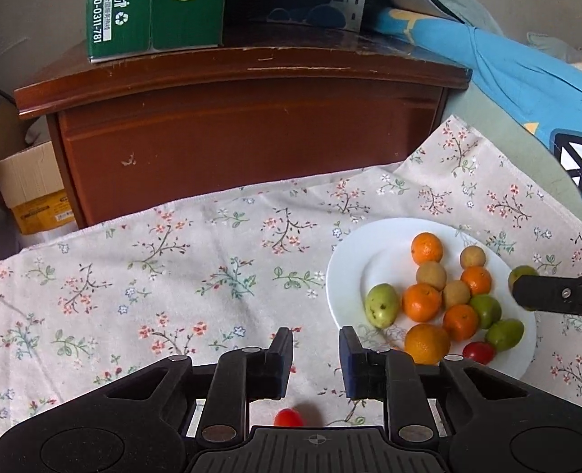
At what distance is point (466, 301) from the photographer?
0.855 ft

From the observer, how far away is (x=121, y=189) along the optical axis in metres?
0.307

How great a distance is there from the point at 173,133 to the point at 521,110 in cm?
37.5

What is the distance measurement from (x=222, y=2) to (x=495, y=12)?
3.090 feet

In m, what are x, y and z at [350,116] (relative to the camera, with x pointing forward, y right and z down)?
(0.358, 0.065, -0.136)

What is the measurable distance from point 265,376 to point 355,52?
30.0 centimetres

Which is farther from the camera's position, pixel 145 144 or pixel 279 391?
pixel 145 144

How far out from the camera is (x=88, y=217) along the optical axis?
0.309 metres

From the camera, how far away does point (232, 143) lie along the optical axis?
32.8cm

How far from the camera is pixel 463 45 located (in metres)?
0.353

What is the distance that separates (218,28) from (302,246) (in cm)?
21.5

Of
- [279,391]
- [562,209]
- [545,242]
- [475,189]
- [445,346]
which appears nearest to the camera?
[279,391]

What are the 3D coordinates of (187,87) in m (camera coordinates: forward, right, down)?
(0.268, -0.093, -0.132)

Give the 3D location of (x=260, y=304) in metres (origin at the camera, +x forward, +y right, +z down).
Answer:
(0.272, -0.025, 0.055)

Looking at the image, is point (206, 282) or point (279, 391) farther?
point (206, 282)

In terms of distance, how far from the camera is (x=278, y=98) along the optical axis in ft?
1.021

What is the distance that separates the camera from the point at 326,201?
1.252 feet

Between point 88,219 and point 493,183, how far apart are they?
45.9 centimetres

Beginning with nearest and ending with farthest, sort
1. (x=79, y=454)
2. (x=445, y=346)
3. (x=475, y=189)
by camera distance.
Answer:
(x=79, y=454) → (x=445, y=346) → (x=475, y=189)

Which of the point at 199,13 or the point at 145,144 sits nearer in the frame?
the point at 199,13

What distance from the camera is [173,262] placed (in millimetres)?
295

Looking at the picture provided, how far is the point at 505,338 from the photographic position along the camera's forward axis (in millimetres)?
223

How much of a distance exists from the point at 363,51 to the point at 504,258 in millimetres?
280
